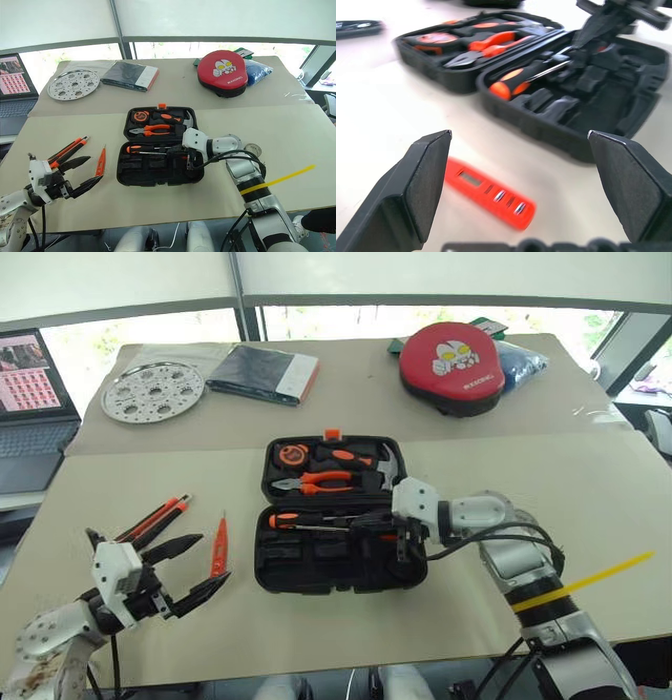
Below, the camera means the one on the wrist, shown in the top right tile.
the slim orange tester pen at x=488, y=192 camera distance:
12.6 cm
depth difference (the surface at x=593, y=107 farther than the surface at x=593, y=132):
9.8 cm
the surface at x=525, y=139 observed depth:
18.1 cm
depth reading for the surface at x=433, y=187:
7.8 cm
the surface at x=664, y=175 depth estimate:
6.2 cm
